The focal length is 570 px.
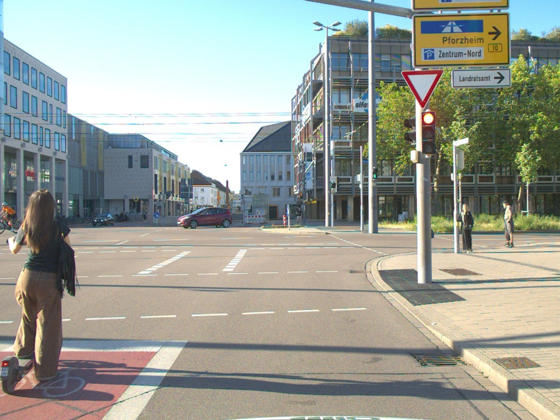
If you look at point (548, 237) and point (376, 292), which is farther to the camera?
point (548, 237)

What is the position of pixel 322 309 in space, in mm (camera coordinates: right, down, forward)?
(635, 1423, 8482)

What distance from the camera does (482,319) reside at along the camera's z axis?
7.47m

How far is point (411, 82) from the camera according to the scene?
11173 millimetres

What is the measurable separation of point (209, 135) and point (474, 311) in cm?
2745

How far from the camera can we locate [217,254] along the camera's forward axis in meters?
18.5

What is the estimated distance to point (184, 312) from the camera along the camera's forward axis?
326 inches

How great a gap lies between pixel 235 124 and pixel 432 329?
3123 centimetres

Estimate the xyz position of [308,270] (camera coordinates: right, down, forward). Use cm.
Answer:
(67, 137, 1335)

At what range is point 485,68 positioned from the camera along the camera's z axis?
11105 mm

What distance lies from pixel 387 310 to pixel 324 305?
3.24 feet

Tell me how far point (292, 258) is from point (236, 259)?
1.62 meters

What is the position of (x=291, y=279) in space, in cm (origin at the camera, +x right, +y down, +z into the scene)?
(25, 140, 1188)

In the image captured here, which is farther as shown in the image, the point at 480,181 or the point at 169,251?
the point at 480,181

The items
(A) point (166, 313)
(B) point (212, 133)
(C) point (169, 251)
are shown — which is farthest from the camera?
(B) point (212, 133)

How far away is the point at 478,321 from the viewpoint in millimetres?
7311

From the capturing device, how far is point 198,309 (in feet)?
27.6

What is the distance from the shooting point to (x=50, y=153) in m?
80.7

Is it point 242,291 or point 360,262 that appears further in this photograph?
point 360,262

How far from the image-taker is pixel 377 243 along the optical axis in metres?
22.6

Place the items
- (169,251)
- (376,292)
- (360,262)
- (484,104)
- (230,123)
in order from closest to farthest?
(376,292)
(360,262)
(169,251)
(230,123)
(484,104)

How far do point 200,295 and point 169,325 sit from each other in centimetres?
242

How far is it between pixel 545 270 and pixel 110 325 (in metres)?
9.72
